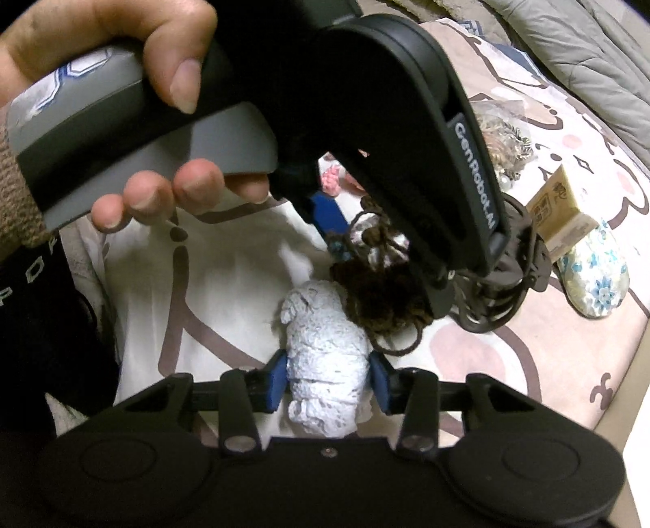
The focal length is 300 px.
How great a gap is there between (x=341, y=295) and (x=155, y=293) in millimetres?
128

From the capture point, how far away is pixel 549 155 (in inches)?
10.98

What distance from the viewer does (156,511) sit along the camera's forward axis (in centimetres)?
3.2

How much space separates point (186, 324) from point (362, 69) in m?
0.17

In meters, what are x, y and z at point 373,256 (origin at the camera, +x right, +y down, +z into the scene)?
(0.022, -0.014, 0.158)

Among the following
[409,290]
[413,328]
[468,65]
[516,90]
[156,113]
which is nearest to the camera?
[156,113]

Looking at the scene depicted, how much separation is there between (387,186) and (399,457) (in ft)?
0.25

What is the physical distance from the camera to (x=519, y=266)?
153 mm

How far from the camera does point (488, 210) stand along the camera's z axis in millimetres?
75

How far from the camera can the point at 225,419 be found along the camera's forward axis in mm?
64

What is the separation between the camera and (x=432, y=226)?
9.0 centimetres

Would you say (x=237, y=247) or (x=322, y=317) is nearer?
(x=322, y=317)

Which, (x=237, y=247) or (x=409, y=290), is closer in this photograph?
(x=409, y=290)

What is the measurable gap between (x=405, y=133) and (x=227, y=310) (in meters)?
0.15

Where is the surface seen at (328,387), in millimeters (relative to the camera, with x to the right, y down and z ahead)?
(-2, 42, 116)

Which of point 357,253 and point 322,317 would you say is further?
point 357,253

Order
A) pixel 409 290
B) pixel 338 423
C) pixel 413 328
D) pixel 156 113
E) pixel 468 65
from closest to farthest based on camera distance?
1. pixel 156 113
2. pixel 338 423
3. pixel 409 290
4. pixel 413 328
5. pixel 468 65

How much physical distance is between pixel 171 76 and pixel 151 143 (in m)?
0.03

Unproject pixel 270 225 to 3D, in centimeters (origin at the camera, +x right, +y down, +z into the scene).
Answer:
(-4.6, -4.2, 21.9)

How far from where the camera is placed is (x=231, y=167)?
9.5 centimetres

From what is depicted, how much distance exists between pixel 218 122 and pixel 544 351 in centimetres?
23.7

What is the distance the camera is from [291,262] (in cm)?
20.4

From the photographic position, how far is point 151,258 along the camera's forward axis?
18.9 centimetres
